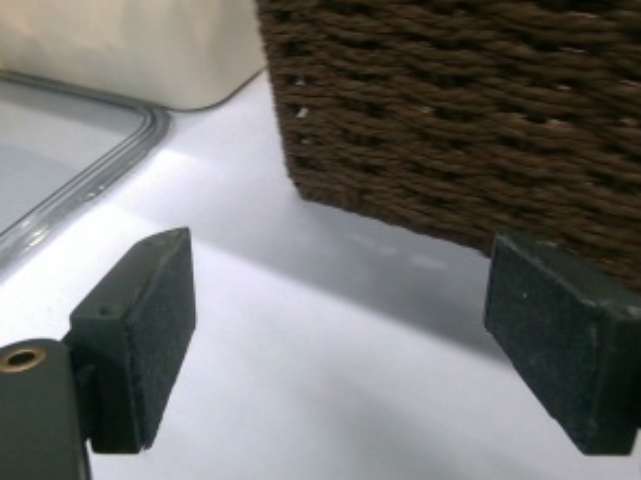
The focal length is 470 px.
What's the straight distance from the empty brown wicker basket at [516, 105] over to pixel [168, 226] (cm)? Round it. ~14cm
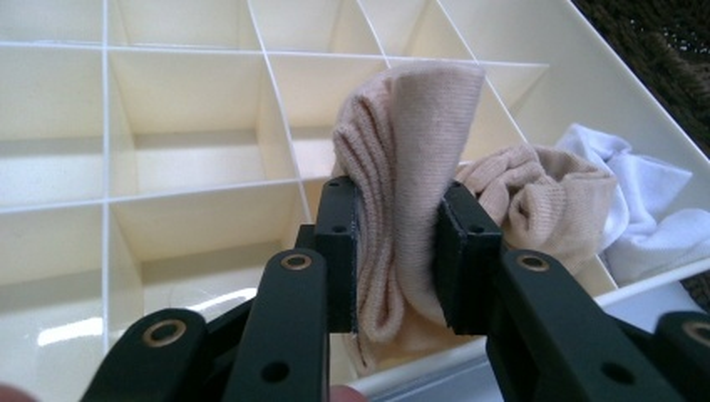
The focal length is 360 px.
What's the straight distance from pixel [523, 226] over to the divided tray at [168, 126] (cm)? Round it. ~16cm
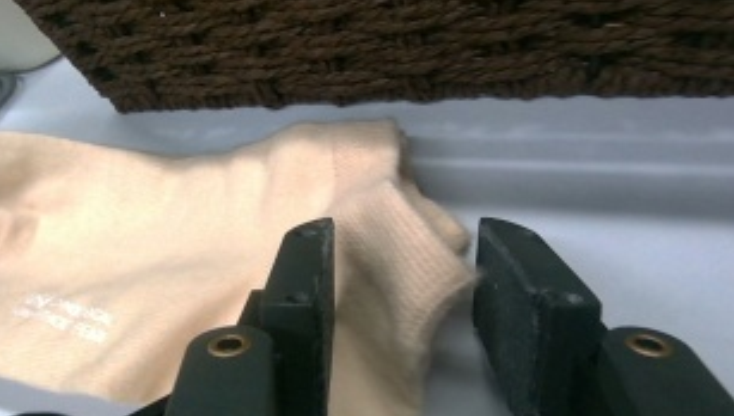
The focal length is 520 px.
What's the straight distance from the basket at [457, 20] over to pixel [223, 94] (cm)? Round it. ~9cm
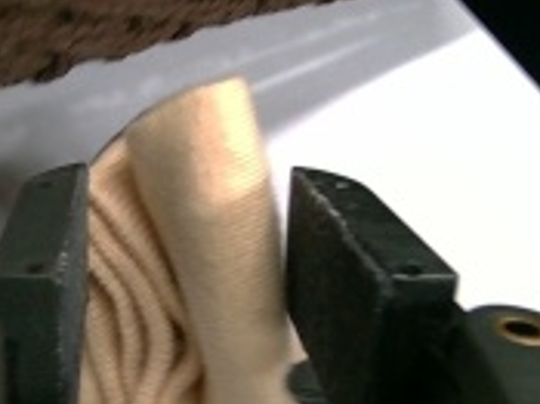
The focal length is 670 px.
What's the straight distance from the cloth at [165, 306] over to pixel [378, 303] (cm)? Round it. ~4cm
